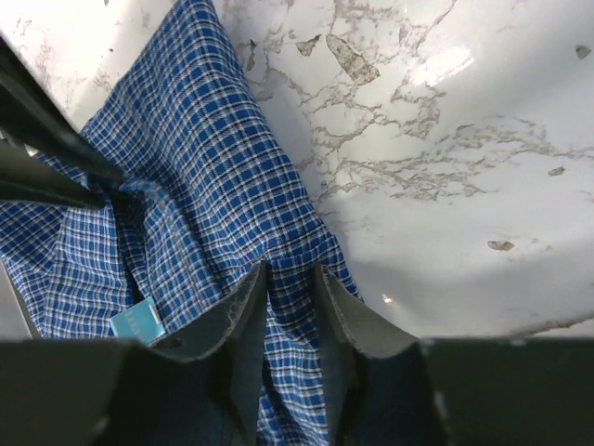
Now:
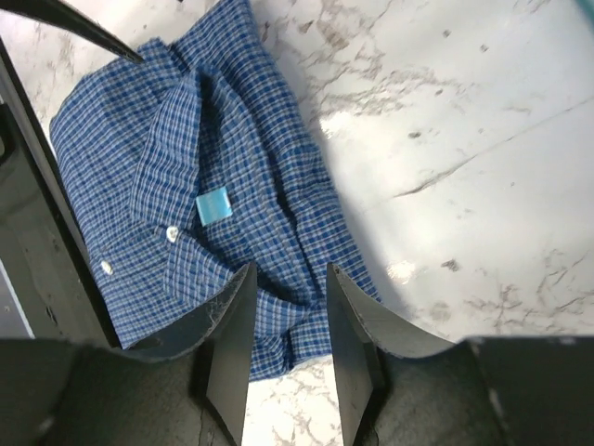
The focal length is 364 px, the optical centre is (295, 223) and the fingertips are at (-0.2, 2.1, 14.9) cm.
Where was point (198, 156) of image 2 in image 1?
[122, 268]
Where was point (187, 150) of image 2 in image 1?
[108, 263]
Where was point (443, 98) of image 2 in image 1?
[565, 181]
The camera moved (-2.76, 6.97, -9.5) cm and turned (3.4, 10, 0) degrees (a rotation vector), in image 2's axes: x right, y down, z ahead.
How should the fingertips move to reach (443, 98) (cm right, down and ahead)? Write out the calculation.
In image 1: (565, 181)
Lens distortion: small
Without the rotation = (565, 181) rotated by (-3.4, -10, 0) degrees = (476, 206)
Parallax in y = 206 − 98 = 108 px
Pixels from centre = 206 − 223 = -17 px
Depth = (focal length × move down − pixels from centre × move ahead) ÷ parallax = (364 × 6.97 − (-17) × (-9.5)) ÷ 108 = (2537.08 − 161.5) ÷ 108 = 2375.58 ÷ 108 = 22.0 cm
Right of the camera ≈ 9.0 cm
Down from the camera ≈ -7.7 cm
Offset = (right, down, depth) − fingertips = (9.0, -7.7, 22.0) − (-0.2, 2.1, 14.9) = (9.2, -9.8, 7.1) cm
Between the fingers? no
